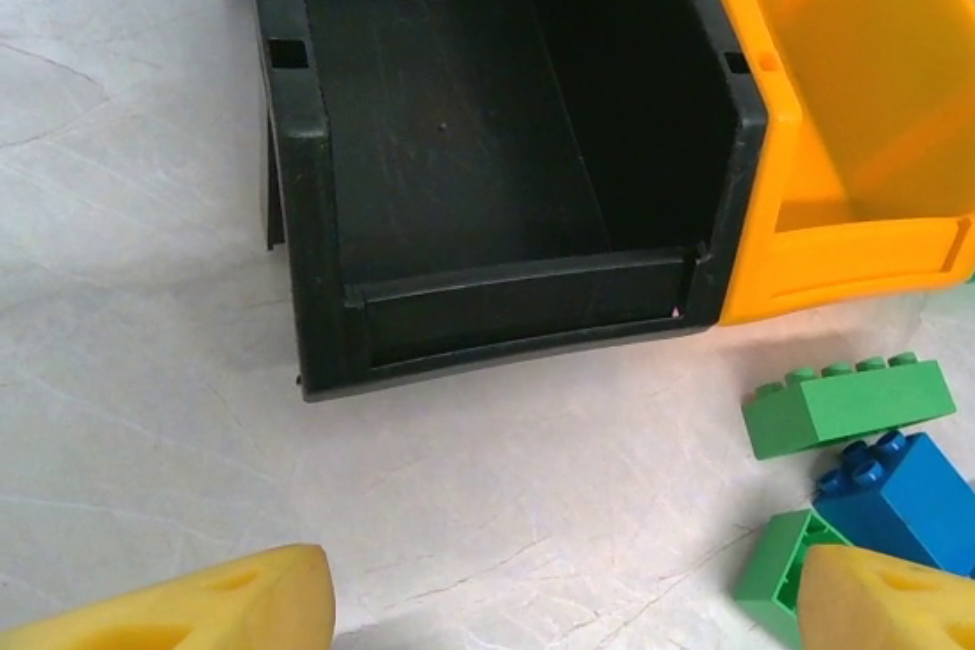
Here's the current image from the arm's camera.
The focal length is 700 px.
1. Which vertical line of a 3x3 composition grid lies closer to the orange bin at <906, 116>: left or right?
right
2. If the wrist turned the camera away from the green lego at <850, 402>, would it be turning right or left?
left
